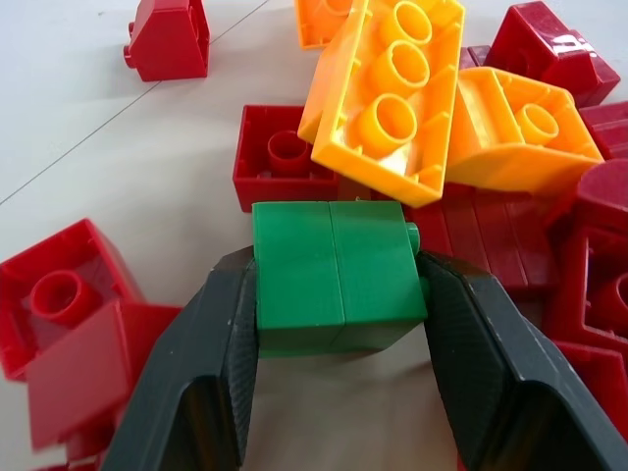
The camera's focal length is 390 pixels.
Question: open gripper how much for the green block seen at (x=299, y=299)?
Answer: 0.018 meters

